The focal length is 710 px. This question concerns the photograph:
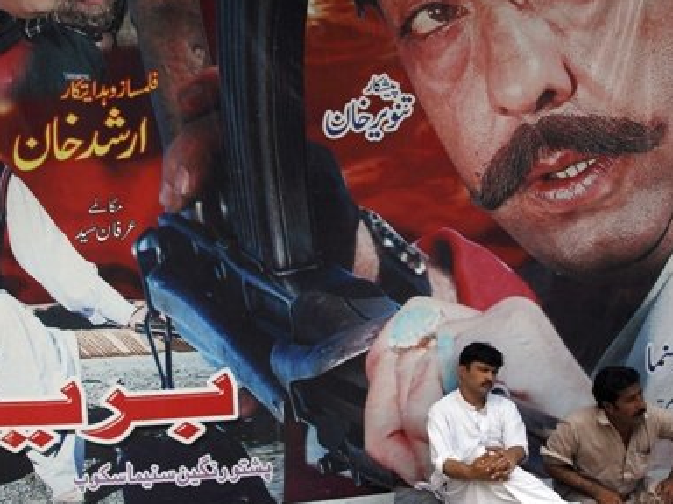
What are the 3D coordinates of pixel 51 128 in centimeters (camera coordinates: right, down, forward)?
(-142, -61, 366)

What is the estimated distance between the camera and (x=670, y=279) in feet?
12.9

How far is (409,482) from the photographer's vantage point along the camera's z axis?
3626mm

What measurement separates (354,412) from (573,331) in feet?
4.20

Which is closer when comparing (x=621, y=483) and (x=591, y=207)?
(x=621, y=483)

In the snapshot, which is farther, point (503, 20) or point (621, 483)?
point (503, 20)

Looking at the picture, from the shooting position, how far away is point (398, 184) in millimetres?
3781

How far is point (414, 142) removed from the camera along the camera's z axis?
3800 millimetres

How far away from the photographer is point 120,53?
3.69 m

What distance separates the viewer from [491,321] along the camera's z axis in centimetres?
378

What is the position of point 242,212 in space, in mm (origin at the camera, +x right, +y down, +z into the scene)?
(-480, -199, 3702)

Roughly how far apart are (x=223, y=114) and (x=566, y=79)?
6.02 ft

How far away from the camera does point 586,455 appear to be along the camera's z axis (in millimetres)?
3215

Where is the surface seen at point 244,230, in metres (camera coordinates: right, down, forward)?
(-0.47, -0.11, 3.70)

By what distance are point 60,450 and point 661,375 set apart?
324cm

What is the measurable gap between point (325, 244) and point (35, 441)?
1.77 m

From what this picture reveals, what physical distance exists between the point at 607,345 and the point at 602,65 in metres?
1.52

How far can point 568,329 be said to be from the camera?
12.6 ft

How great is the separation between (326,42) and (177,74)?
0.78 metres

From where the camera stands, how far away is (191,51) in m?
3.70
